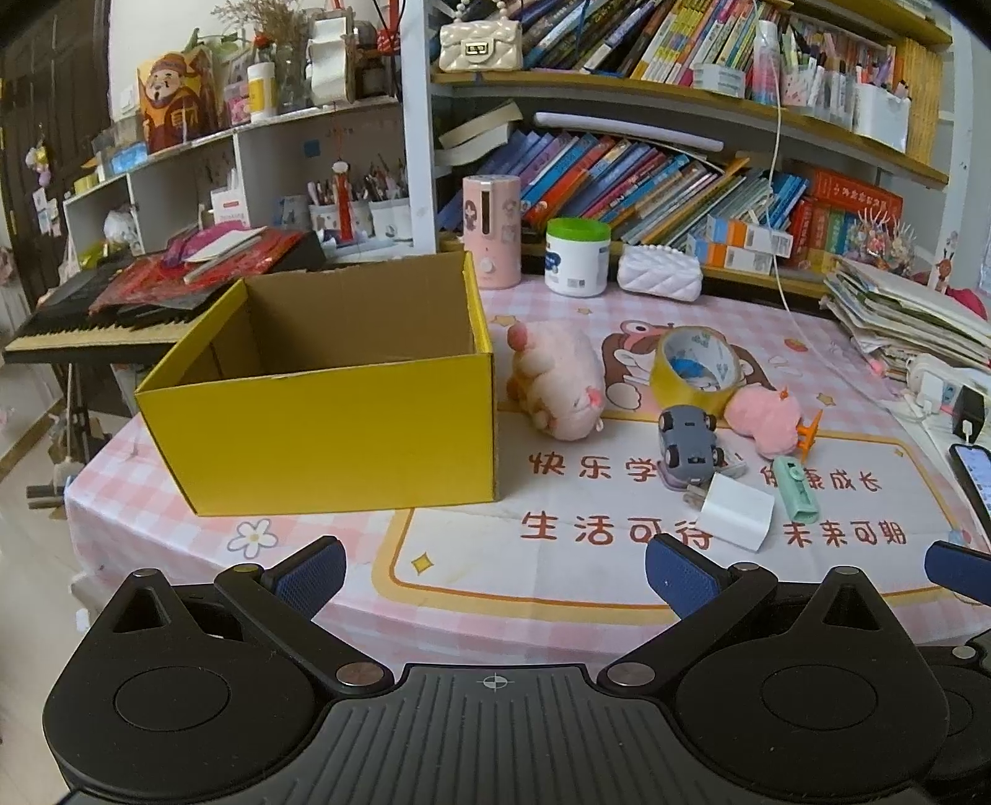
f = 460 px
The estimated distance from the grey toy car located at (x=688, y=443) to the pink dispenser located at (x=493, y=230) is 16.7 inches.
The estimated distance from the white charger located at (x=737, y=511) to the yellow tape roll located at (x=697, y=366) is 8.2 inches.
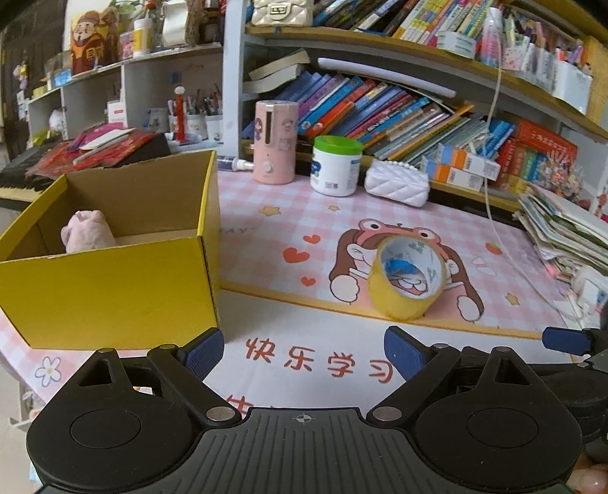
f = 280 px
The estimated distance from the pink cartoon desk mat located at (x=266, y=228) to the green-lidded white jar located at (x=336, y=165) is 7.0 inches.
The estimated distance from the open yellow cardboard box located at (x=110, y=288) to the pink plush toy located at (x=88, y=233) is 3.5 inches.
